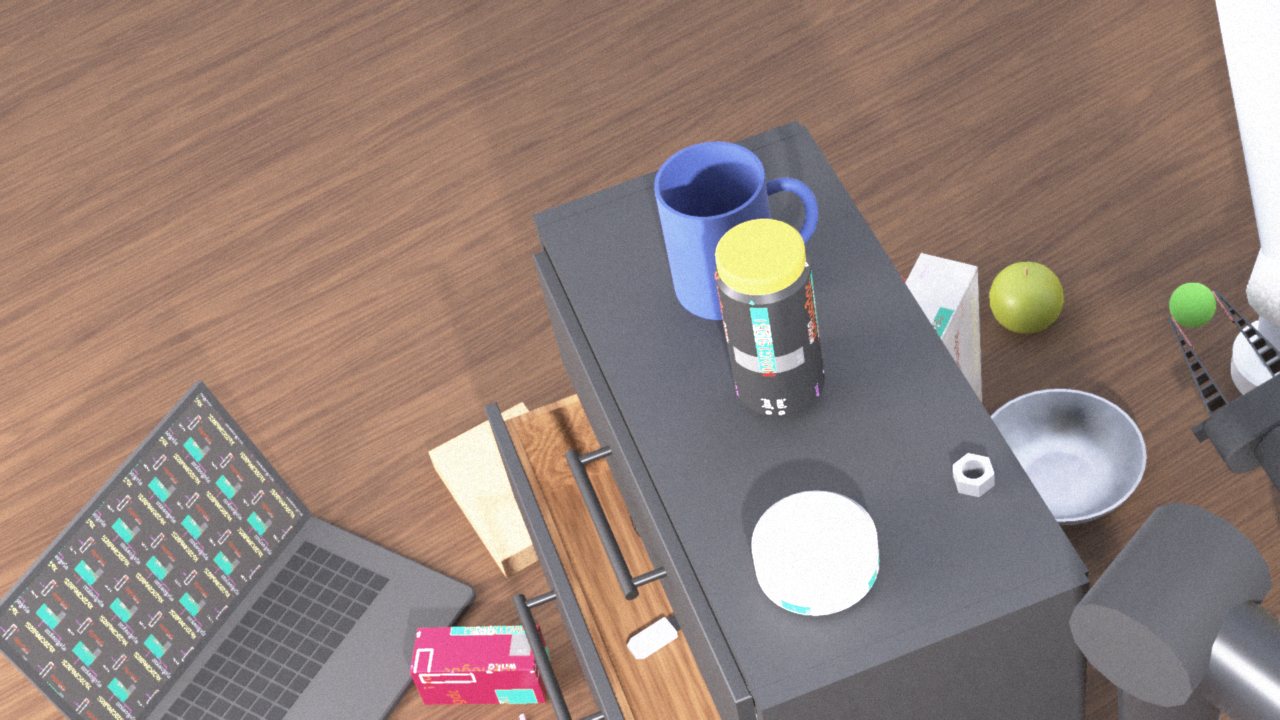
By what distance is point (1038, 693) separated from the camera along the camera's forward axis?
4.607 ft

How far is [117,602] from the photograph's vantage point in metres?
1.911

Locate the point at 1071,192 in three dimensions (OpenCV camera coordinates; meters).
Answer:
(0.488, -0.189, 2.227)

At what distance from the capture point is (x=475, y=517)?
2.015 metres

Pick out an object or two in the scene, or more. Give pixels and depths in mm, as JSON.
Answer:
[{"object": "bowl", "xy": [1074, 451], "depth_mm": 1987}, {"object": "laptop", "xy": [217, 594], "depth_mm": 1992}]

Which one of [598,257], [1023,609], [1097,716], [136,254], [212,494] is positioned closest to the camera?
[1023,609]

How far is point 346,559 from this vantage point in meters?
2.028

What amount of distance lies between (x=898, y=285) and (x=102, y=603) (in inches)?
33.98

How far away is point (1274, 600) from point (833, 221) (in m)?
0.617

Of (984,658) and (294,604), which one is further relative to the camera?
(294,604)

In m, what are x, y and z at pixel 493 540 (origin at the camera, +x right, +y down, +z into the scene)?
(-0.148, 0.183, 1.992)

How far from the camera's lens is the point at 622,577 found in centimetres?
148.0

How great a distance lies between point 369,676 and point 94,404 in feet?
1.773

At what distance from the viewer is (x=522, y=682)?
1.867m

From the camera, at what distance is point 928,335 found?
1.483 m

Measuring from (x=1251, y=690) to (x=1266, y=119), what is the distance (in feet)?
2.746

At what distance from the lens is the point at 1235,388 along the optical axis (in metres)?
2.013

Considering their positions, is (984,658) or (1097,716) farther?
(1097,716)
